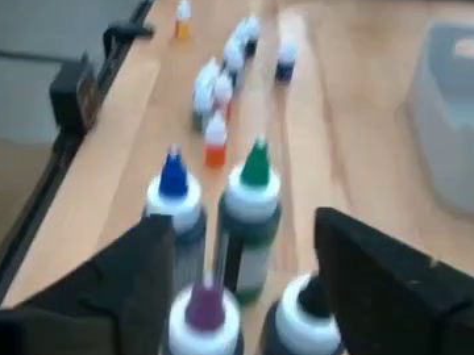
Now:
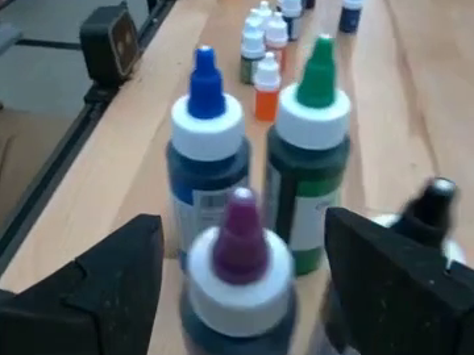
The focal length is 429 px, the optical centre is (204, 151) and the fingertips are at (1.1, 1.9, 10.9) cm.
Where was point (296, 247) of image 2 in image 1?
[241, 287]
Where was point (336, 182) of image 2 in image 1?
[270, 240]
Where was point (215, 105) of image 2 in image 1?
[180, 190]
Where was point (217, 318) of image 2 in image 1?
out of view
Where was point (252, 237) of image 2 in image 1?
[213, 307]
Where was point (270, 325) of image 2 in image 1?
out of view
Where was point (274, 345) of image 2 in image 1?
out of view
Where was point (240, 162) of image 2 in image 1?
[199, 229]
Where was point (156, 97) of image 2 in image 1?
[118, 145]
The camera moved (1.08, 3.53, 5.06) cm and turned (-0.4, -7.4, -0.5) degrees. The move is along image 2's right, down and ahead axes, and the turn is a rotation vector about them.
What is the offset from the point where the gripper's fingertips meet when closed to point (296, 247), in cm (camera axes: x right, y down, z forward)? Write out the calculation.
Match in image 1: (241, 287)
Lens distortion: small
Corrected for the turn = (241, 287) rotated by (0.4, 7.4, 0.5) degrees = (296, 287)
Shift in y = 287 - 247 = 40 px
Pixels from centre = 287 - 151 = 136 px
Depth = (focal length * move down - pixels from centre * move ahead) / shift = (429 * 3.53 - 136 * 5.06) / 40 = (1514.37 - 688.16) / 40 = 826.21 / 40 = 20.7 cm
Right of the camera = (x - centre x) * depth / focal length = (296 - 204) * 20.7 / 429 = 4.4 cm
Down from the camera = (y - centre y) * depth / focal length = (247 - 151) * 20.7 / 429 = 4.6 cm
Offset = (right, down, depth) - fingertips = (4.4, 4.6, 20.7) - (1.1, 1.9, 10.9) = (3.3, 2.7, 9.8) cm
Would closing now pinch that exact spot? no
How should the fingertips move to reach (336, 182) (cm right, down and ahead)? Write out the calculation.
Match in image 1: (270, 240)
Lens distortion: small
Corrected for the turn = (270, 240) rotated by (0.4, 7.4, 0.5) degrees = (327, 240)
Shift in y = 240 - 182 = 58 px
Pixels from centre = 240 - 151 = 89 px
Depth = (focal length * move down - pixels from centre * move ahead) / shift = (429 * 3.53 - 89 * 5.06) / 58 = (1514.37 - 450.34) / 58 = 1064.03 / 58 = 18.3 cm
Right of the camera = (x - centre x) * depth / focal length = (336 - 204) * 18.3 / 429 = 5.6 cm
Down from the camera = (y - centre y) * depth / focal length = (182 - 151) * 18.3 / 429 = 1.3 cm
Offset = (right, down, depth) - fingertips = (5.6, 1.3, 18.3) - (1.1, 1.9, 10.9) = (4.5, -0.6, 7.4) cm
Would closing now pinch that exact spot? no
